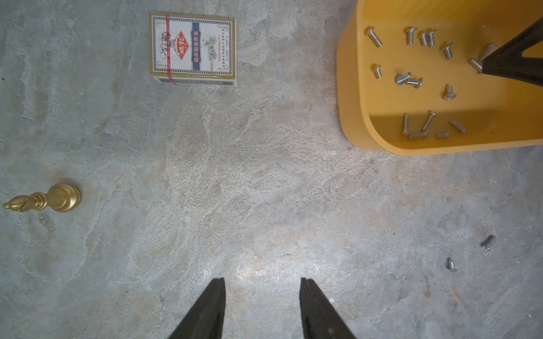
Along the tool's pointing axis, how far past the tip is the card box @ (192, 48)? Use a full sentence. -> Measured along the approach axis, the fingertips are short of the card box @ (192, 48) by 6.6 inches.
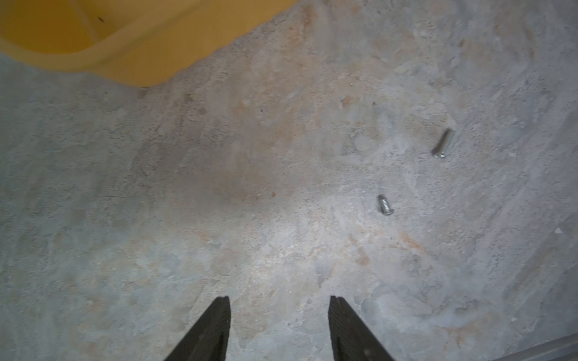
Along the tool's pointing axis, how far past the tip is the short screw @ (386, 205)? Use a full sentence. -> Measured along the approach axis, the fingertips are short of the short screw @ (386, 205) by 2.9 inches.
